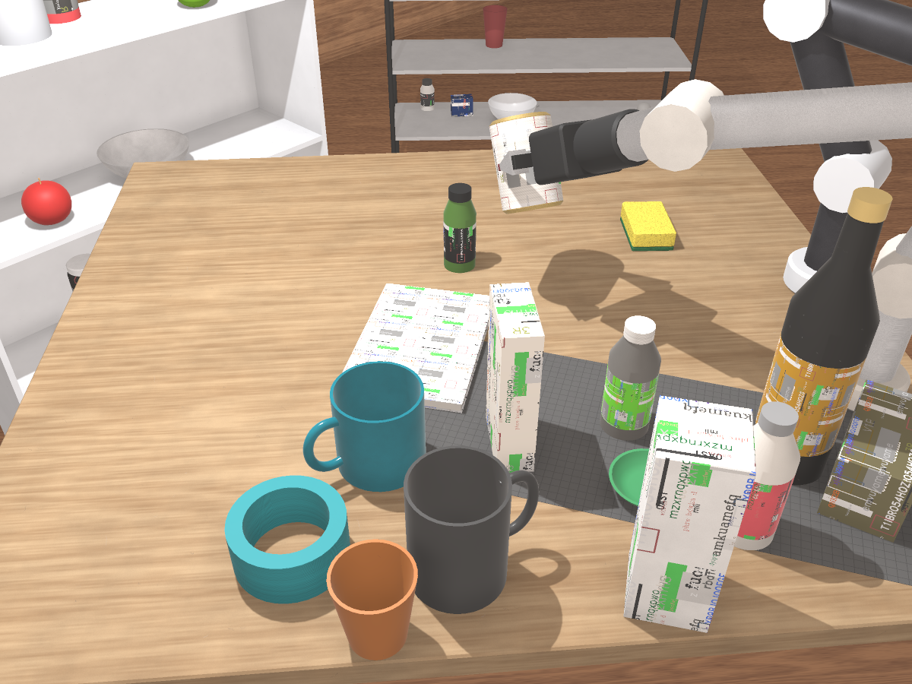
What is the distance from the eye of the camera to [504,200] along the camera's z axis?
1023mm

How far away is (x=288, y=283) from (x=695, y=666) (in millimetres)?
899

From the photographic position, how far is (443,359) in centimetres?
99.0

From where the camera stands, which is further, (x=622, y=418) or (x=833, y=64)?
(x=833, y=64)

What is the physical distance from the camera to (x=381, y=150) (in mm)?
2925

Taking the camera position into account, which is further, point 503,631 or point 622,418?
point 622,418

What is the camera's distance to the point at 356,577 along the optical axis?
0.71 metres

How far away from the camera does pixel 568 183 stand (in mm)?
1363

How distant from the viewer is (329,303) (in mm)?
1101

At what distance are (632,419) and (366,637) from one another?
36.2 cm

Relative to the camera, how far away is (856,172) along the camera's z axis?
39.19 inches

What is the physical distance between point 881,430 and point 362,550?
49.4cm

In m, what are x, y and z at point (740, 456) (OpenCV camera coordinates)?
(0.204, 0.082, 0.616)

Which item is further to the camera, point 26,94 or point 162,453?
point 26,94

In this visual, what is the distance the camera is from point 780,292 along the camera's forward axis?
1.12 metres

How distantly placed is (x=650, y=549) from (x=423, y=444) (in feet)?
0.87

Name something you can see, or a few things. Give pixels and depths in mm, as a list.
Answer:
- bottle (829,335): 744 mm
- cup (374,589): 725 mm

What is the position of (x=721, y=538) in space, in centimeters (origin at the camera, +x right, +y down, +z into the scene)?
(20.1, 14.9, 65.0)
